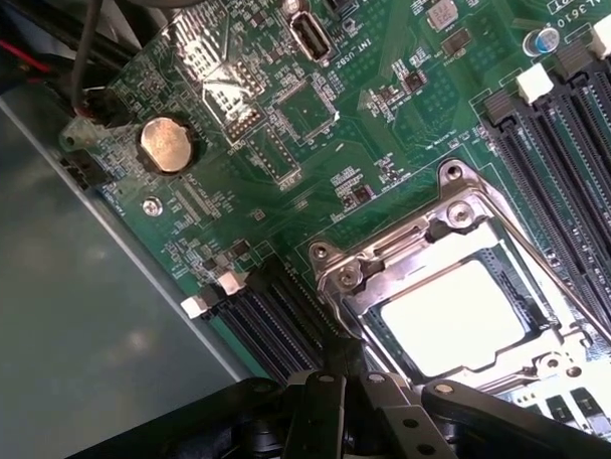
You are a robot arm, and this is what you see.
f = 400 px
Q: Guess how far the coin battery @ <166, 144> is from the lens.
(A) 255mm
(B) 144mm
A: B
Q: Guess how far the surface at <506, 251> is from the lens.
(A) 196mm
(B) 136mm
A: B
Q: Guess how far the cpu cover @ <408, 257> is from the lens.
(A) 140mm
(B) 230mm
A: A
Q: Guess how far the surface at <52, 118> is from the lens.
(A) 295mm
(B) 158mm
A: B
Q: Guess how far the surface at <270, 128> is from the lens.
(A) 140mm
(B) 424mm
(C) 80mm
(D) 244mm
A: A
